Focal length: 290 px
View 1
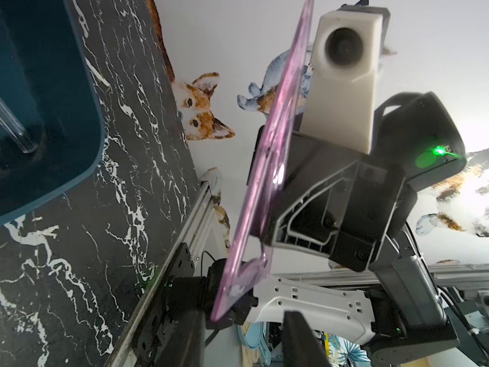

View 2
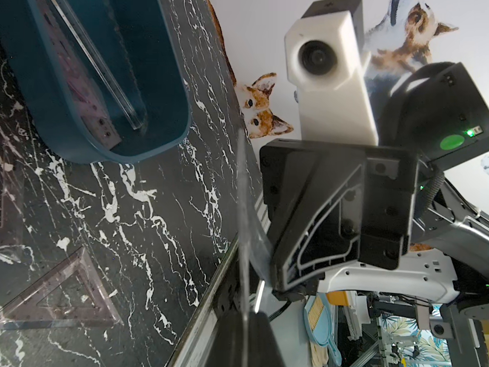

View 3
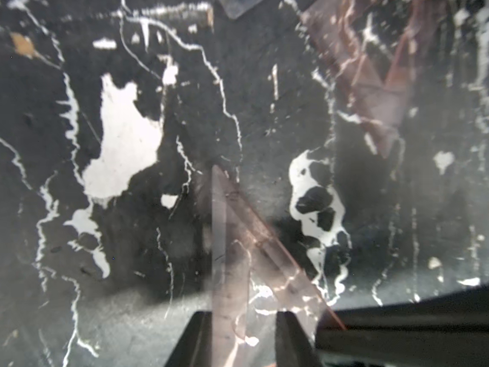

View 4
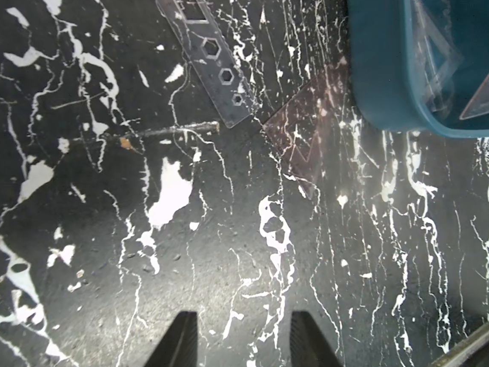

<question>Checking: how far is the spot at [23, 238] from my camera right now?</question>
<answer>15.6 cm</answer>
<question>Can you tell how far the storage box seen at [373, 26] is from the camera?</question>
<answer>20.8 cm</answer>
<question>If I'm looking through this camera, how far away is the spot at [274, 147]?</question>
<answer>21.8 cm</answer>
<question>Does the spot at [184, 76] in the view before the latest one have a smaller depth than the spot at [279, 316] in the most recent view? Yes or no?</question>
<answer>Yes</answer>
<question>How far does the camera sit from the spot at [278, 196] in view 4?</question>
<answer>22.1 cm</answer>
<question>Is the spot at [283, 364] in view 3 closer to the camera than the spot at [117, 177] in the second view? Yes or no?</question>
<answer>Yes</answer>
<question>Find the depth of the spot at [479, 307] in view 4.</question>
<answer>34.2 cm</answer>
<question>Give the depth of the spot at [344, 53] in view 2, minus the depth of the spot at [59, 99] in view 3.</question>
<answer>7.1 cm</answer>
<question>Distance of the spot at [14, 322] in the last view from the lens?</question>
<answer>15.7 cm</answer>
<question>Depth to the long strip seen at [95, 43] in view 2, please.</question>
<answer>30.4 cm</answer>
